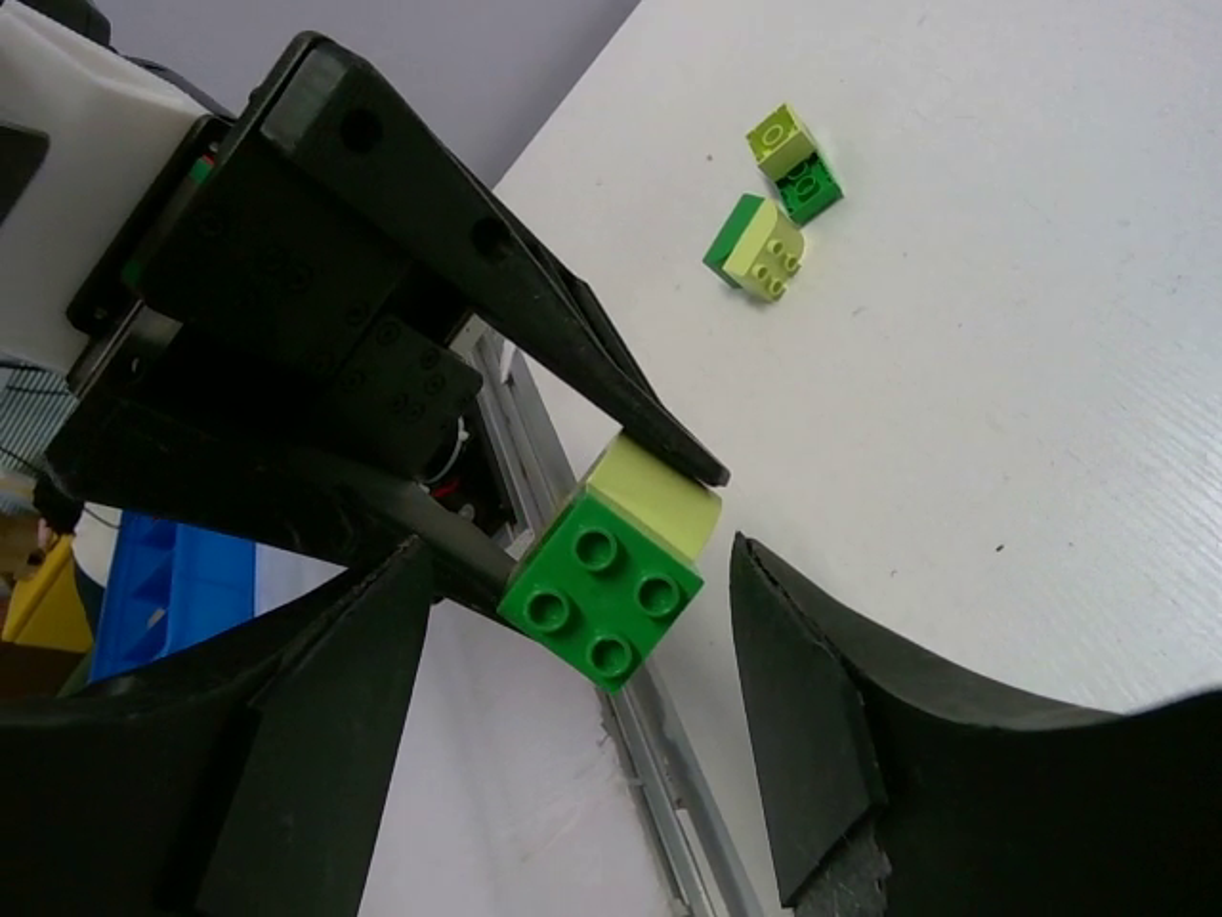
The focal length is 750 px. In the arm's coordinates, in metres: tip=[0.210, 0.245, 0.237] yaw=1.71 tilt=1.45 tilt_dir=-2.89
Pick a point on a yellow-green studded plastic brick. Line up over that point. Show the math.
Yellow-green studded plastic brick: at (669, 505)
Going straight down, the gripper lands at: (596, 559)
Offset right in the image ~ 0.002 m
Offset up in the image ~ 0.022 m
Image right, in the arm's axes = (cos(yaw), sin(yaw)) = (cos(1.71), sin(1.71)) = (-0.139, 0.990)
Image up, in the arm's axes = (-sin(yaw), cos(yaw)) = (-0.990, -0.139)
Move = offset right * image right + offset up * image up = 0.002 * (-0.139, 0.990) + 0.022 * (-0.990, -0.139) = (-0.022, -0.001) m
Goal = tip + move = (0.210, 0.245) + (-0.022, -0.001) = (0.188, 0.244) m
Length of the move = sqrt((-0.022)**2 + (-0.001)**2) = 0.022 m
Lined up before the move (within 0.02 m)? 0.022 >= 0.02, so no
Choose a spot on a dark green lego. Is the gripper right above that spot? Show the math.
Dark green lego: at (600, 591)
Going straight down, the gripper lands at: (596, 559)
Offset right in the image ~ -0.003 m
Offset up in the image ~ -0.004 m
Image right, in the arm's axes = (cos(yaw), sin(yaw)) = (cos(1.71), sin(1.71)) = (-0.139, 0.990)
Image up, in the arm's axes = (-sin(yaw), cos(yaw)) = (-0.990, -0.139)
Move = offset right * image right + offset up * image up = -0.003 * (-0.139, 0.990) + (-0.004) * (-0.990, -0.139) = (0.004, -0.002) m
Goal = tip + move = (0.210, 0.245) + (0.004, -0.002) = (0.214, 0.243) m
Length of the move = sqrt(0.004**2 + (-0.002)**2) = 0.004 m
Lined up (within 0.02 m)? 0.004 < 0.02, so yes
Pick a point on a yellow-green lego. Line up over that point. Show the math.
Yellow-green lego: at (783, 142)
Going straight down, the gripper lands at: (596, 559)
Offset right in the image ~ -0.019 m (measured in the arm's xy plane; from this camera angle, the point appears right of the landing spot)
Offset up in the image ~ 0.322 m
Image right, in the arm's axes = (cos(yaw), sin(yaw)) = (cos(1.71), sin(1.71)) = (-0.139, 0.990)
Image up, in the arm's axes = (-sin(yaw), cos(yaw)) = (-0.990, -0.139)
Move = offset right * image right + offset up * image up = -0.019 * (-0.139, 0.990) + 0.322 * (-0.990, -0.139) = (-0.316, -0.064) m
Goal = tip + move = (0.210, 0.245) + (-0.316, -0.064) = (-0.106, 0.181) m
Length of the move = sqrt((-0.316)**2 + (-0.064)**2) = 0.322 m
Lined up before the move (within 0.02 m)? 0.322 >= 0.02, so no
